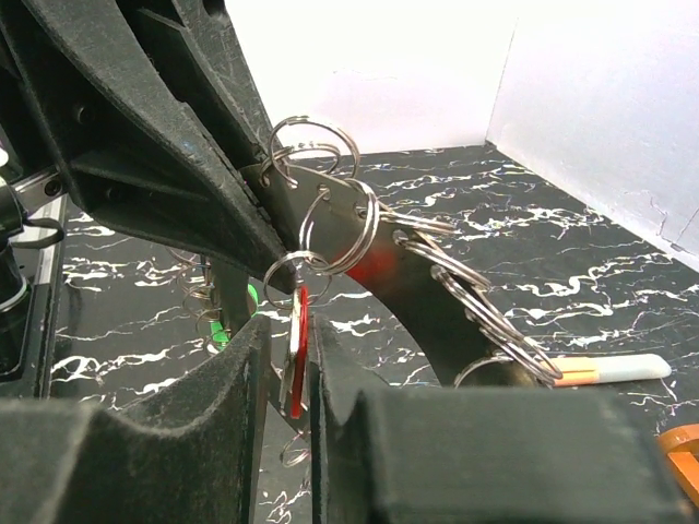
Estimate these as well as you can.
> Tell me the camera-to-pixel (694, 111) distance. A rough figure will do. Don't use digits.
sixty-one centimetres
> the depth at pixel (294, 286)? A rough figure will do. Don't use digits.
fourteen centimetres
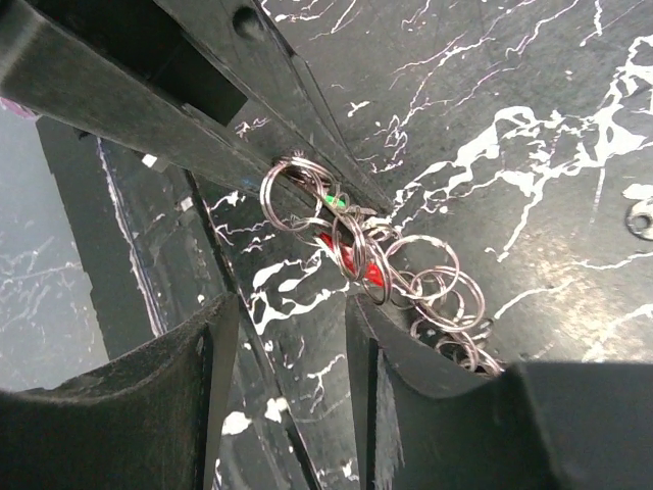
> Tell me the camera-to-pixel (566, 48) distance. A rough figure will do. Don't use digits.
twenty-six centimetres
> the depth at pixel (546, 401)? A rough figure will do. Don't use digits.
three centimetres
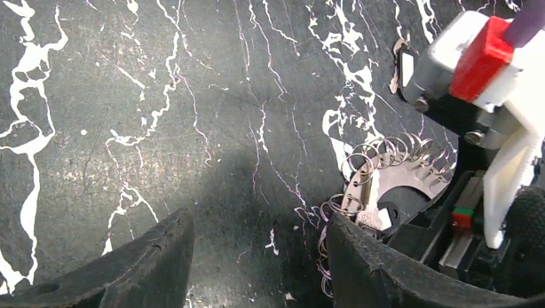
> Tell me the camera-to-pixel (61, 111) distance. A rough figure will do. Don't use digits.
twenty centimetres
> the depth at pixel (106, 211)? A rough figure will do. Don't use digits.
nineteen centimetres
